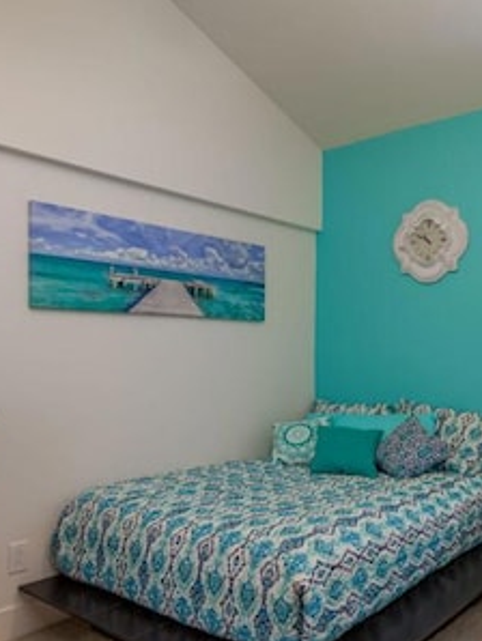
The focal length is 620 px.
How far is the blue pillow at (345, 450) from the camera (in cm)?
322.5
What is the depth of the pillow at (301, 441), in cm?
360.7
